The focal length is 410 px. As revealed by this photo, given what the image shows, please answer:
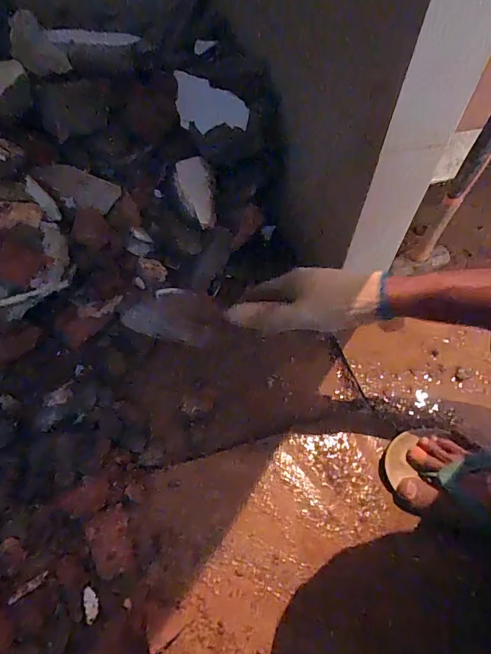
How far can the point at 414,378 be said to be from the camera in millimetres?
604

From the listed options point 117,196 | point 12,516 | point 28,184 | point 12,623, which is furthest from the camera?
point 117,196

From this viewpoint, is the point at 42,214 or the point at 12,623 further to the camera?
the point at 42,214

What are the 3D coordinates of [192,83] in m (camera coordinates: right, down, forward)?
(-0.074, -0.340, 0.554)

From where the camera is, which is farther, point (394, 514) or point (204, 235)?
point (204, 235)

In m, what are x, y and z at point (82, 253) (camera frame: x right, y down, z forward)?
(-0.230, -0.104, 0.573)

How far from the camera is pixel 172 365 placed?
23.54 inches

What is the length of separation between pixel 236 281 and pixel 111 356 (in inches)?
8.79

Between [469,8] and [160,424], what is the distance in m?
0.640

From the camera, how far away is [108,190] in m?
0.576

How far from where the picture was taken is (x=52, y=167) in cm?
54.2

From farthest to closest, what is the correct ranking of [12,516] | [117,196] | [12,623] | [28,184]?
[117,196] > [28,184] > [12,516] > [12,623]

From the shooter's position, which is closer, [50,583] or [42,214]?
[50,583]

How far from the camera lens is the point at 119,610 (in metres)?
0.445

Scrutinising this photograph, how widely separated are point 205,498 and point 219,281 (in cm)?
31.7

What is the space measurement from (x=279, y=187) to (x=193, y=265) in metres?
0.181

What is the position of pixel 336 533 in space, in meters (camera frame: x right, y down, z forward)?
(0.107, 0.244, 0.494)

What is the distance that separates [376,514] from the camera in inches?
19.88

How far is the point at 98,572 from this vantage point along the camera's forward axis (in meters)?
0.455

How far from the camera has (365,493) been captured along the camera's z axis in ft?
1.700

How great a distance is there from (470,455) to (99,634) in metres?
0.462

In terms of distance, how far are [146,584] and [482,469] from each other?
41.2 cm

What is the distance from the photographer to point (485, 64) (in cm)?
56.8
